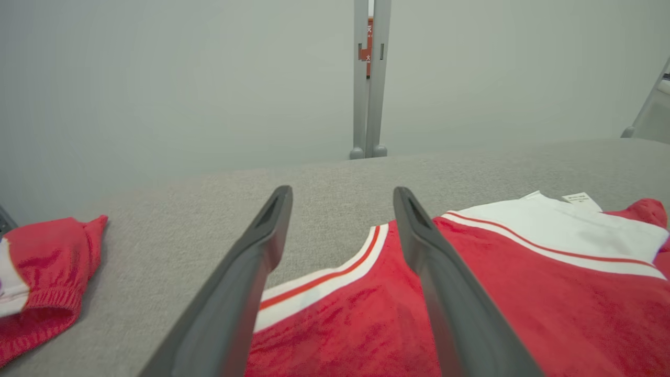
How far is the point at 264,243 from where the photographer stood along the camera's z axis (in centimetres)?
7.9

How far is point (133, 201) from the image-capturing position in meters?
0.33

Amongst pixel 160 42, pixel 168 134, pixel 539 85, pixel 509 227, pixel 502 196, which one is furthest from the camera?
pixel 539 85

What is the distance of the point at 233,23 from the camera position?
0.52 m

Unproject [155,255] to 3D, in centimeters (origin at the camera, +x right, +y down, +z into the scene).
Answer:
(-17.4, 7.3, 24.4)

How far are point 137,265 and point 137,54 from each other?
1.648 ft

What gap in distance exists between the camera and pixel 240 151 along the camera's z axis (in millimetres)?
675

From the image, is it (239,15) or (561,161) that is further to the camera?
(239,15)

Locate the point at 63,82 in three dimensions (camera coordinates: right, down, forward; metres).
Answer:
(-0.586, -0.212, 0.520)

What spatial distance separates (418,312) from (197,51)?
2.048ft

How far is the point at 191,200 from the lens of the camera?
1.055ft

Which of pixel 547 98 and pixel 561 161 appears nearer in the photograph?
pixel 561 161

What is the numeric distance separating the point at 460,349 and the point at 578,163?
47.1 cm

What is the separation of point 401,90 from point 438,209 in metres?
0.46

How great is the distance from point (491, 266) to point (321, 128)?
0.54 meters

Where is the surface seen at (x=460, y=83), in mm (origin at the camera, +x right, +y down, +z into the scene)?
(333, -258, 674)

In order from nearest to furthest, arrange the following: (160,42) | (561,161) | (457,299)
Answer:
1. (457,299)
2. (561,161)
3. (160,42)

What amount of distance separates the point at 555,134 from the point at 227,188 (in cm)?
99.8

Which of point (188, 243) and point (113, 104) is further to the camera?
point (113, 104)

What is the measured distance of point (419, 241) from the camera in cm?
8.0

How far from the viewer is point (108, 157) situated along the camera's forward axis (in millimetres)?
623

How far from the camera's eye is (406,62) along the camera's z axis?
62.3 centimetres

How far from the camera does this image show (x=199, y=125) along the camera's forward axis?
0.62 metres
